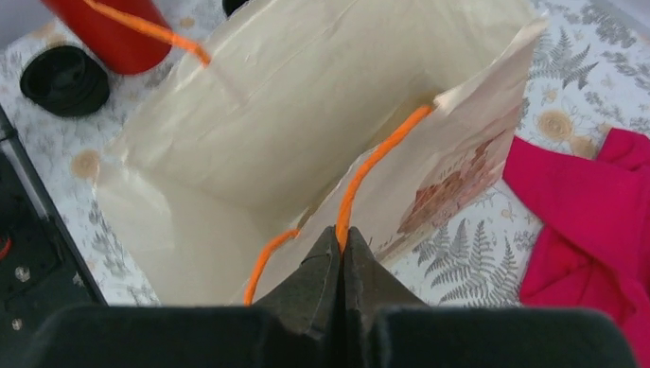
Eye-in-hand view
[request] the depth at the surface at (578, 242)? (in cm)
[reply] 38.5 centimetres
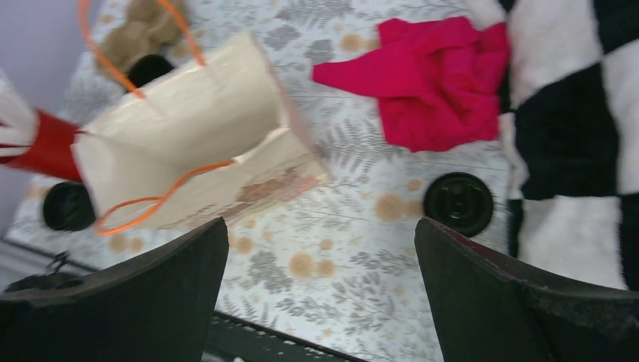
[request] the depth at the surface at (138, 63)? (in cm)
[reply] 50.6 centimetres
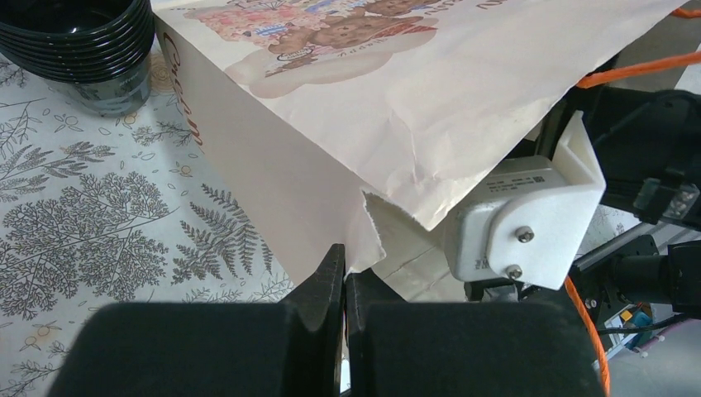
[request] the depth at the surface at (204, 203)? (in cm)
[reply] 31.8 centimetres
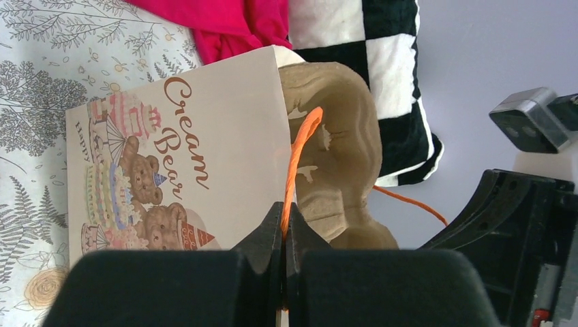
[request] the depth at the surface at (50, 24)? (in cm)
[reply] 29.5 centimetres
